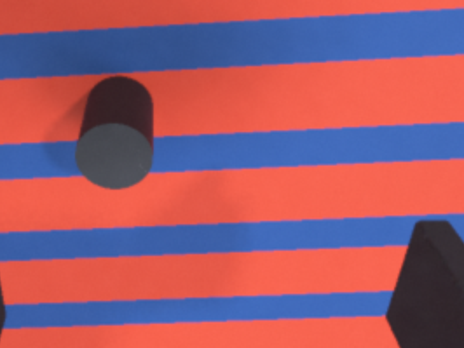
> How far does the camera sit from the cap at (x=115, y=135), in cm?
About 13.1 cm.
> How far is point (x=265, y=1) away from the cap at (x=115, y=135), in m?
About 0.052 m.
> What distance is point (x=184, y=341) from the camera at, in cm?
About 21.4 cm.
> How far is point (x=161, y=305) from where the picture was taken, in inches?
About 8.0 in.
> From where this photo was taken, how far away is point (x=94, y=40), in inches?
About 5.8 in.
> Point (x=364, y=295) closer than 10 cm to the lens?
No.
